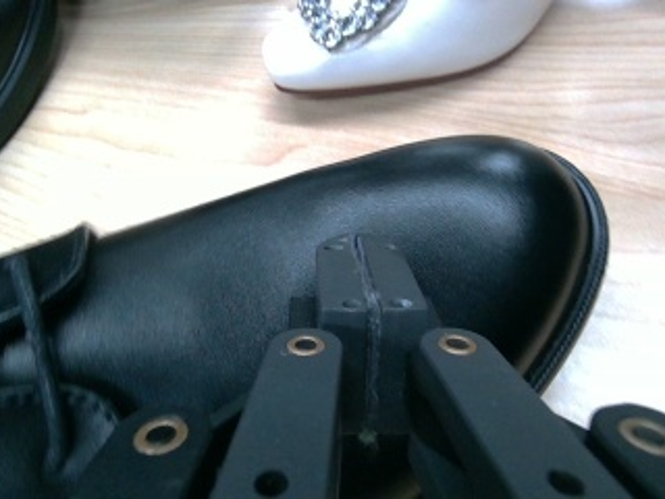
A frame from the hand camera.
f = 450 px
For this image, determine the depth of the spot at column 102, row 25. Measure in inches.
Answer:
11.0
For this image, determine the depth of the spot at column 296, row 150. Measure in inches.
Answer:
7.8
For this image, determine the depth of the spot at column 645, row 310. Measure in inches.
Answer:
5.4
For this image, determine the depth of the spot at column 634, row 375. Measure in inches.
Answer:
5.2
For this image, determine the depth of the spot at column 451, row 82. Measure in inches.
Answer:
7.5
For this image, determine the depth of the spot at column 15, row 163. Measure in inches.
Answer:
9.5
